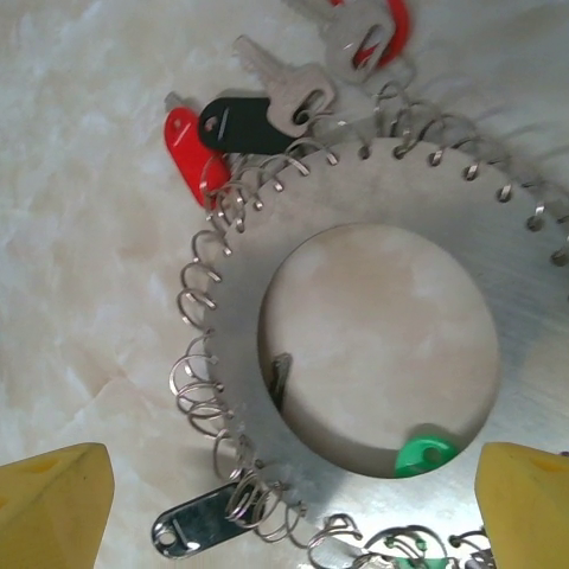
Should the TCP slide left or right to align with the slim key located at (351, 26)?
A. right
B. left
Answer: A. right
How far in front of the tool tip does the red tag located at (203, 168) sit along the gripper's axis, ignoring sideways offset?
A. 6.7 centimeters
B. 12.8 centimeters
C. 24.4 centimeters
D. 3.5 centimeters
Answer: B. 12.8 centimeters
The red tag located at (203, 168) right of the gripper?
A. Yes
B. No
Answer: B. No
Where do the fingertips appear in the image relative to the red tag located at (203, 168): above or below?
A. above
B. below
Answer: B. below
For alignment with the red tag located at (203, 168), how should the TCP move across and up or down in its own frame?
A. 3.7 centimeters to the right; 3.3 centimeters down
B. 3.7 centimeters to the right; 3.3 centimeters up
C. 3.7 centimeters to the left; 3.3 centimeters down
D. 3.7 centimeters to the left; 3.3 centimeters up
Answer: D. 3.7 centimeters to the left; 3.3 centimeters up
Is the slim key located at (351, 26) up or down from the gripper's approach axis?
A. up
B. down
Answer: A. up
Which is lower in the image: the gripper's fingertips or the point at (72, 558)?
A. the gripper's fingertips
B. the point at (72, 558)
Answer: B. the point at (72, 558)
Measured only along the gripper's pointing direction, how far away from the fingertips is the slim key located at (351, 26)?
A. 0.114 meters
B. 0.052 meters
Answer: A. 0.114 meters
